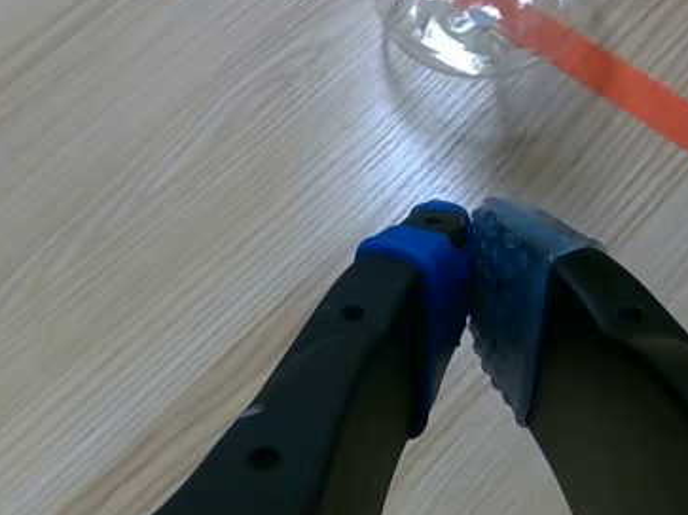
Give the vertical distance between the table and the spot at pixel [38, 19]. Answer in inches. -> 0.0
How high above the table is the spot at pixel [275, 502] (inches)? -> 7.5
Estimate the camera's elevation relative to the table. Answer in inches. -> 10.0
